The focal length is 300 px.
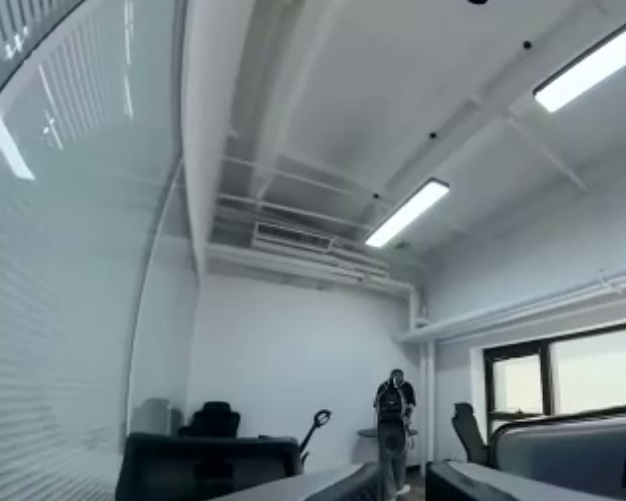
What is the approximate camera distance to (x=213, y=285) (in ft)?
11.17

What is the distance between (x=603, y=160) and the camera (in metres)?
1.91

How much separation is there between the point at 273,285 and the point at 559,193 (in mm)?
3260

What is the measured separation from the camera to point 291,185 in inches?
130.32

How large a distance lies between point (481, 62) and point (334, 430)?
3770 mm

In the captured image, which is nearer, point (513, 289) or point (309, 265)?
point (513, 289)

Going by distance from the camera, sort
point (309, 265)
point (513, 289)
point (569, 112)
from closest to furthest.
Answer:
point (569, 112), point (513, 289), point (309, 265)

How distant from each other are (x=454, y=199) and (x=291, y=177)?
1.68m

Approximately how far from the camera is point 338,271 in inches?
141.17

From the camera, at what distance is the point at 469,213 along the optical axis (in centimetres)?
296.2

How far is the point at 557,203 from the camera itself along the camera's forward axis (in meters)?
2.33

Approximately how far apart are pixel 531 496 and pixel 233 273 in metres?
3.64

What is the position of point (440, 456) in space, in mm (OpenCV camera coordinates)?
(1484, 2570, 2928)

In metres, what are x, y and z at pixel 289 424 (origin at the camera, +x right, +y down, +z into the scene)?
(-0.343, 1.850, 2.967)

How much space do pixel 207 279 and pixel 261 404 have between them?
1476 mm

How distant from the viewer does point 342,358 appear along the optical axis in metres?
3.46

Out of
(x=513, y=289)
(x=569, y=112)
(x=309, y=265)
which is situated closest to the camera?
(x=569, y=112)

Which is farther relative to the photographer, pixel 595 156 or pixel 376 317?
pixel 376 317

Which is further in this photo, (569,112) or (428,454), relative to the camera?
(428,454)

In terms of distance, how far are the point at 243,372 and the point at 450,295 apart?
102.32 inches

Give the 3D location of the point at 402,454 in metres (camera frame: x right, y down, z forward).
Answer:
(0.773, 1.951, 2.355)

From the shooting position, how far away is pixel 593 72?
111.6cm

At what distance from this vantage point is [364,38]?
1.96 metres
